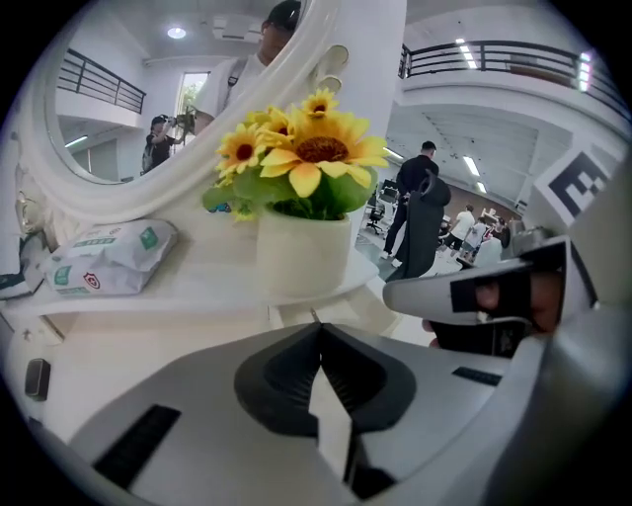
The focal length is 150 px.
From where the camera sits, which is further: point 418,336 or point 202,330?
point 418,336

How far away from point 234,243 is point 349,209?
172 millimetres

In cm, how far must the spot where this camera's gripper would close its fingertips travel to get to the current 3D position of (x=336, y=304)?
13.8

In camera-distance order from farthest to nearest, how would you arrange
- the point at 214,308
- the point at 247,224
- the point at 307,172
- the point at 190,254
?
the point at 247,224, the point at 190,254, the point at 214,308, the point at 307,172

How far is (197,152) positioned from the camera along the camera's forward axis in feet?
0.41

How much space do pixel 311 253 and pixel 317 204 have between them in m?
0.04

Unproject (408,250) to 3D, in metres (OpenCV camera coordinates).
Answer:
(0.466, -0.006, 0.702)

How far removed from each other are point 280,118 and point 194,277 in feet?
0.57

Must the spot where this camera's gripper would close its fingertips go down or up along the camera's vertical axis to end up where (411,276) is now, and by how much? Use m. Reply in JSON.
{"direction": "down", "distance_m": 0.089}

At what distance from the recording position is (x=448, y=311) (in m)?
0.07

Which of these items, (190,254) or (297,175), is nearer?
(297,175)

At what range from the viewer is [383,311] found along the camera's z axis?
0.601 ft

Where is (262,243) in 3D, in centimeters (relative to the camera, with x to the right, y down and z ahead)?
(-5.1, -0.7, 13.1)

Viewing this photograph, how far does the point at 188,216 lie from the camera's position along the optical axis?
0.17 m

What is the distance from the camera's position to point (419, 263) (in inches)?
31.23

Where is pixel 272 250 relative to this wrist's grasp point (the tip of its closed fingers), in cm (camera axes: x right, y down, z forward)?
(-4.7, -5.4, 1.4)

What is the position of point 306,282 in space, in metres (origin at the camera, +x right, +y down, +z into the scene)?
(-0.011, 0.029, 0.138)

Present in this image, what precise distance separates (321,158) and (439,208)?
1.12 metres

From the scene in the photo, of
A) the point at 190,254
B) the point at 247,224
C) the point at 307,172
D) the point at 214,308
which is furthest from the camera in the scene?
the point at 247,224

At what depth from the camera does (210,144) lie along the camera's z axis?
127 mm

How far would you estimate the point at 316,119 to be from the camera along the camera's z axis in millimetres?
95

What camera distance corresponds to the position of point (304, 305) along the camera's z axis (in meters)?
0.22

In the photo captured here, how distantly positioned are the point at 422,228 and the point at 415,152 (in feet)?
14.72

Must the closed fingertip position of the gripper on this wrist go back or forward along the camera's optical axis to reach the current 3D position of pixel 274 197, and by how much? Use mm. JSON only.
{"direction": "back", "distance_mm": 23}

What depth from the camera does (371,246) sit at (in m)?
2.75

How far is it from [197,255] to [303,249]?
0.505 ft

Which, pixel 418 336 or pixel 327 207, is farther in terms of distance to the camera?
pixel 418 336
